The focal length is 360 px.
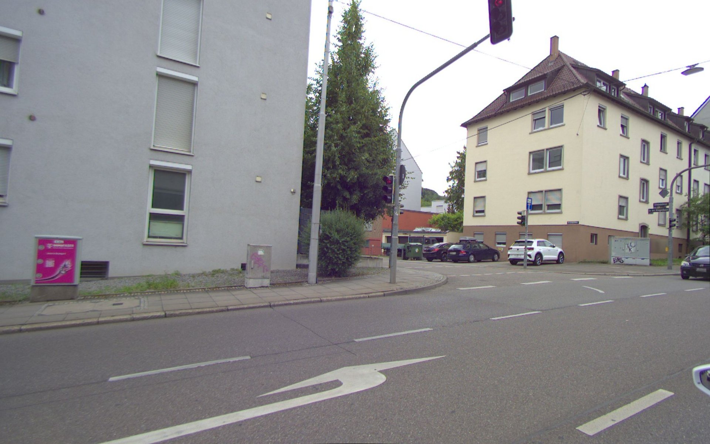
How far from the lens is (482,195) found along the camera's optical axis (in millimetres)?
30482

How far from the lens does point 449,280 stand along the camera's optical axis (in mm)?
11835

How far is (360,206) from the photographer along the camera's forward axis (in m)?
14.6

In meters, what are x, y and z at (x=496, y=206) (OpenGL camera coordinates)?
(11.13, 1.39, -29.11)

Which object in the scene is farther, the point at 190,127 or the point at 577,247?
the point at 577,247

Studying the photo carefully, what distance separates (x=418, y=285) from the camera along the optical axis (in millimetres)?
10335

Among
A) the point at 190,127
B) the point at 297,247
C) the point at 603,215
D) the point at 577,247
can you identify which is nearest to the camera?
the point at 190,127

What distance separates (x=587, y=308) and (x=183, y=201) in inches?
443

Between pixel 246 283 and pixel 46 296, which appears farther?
pixel 246 283

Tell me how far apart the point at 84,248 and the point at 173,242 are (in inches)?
86.9

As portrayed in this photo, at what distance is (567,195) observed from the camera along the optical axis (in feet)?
80.0

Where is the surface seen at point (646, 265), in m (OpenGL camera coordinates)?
(15.82, -2.13, -19.94)

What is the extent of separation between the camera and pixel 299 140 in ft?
43.5

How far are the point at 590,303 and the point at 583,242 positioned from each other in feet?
61.7

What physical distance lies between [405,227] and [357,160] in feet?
103

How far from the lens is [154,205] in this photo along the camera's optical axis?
11.1m

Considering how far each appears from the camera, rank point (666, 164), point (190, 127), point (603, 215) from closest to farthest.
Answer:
point (190, 127) < point (603, 215) < point (666, 164)

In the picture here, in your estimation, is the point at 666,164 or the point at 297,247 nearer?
the point at 297,247

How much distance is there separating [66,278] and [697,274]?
22815 mm

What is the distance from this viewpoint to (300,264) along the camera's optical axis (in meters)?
13.5

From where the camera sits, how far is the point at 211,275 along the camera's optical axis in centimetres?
1077

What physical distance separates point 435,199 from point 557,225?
52780 millimetres

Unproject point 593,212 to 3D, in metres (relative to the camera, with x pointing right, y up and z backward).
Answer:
(16.08, 0.77, -24.83)
